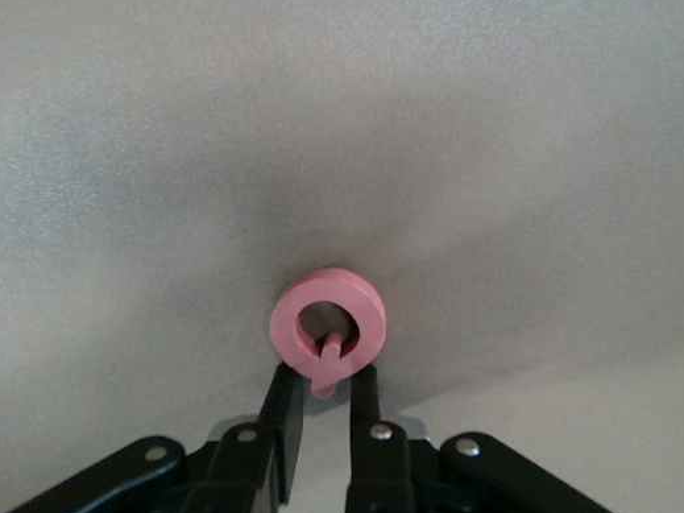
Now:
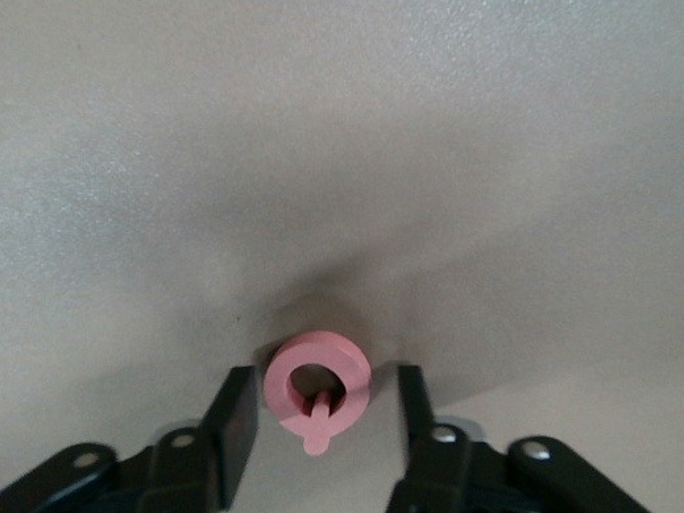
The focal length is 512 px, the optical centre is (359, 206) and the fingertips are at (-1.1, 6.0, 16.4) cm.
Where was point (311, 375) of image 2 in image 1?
[322, 313]
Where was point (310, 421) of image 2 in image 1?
[319, 362]
